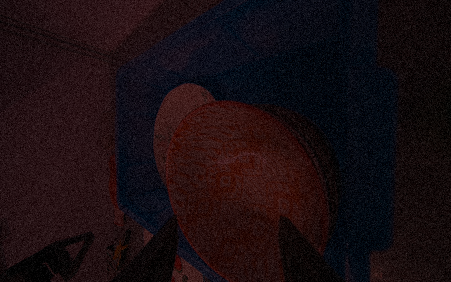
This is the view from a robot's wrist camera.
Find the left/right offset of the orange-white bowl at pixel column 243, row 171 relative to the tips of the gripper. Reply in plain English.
Estimate: 1.6 centimetres right.

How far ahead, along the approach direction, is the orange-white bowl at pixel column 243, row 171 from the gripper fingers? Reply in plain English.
Close to 5.6 centimetres.

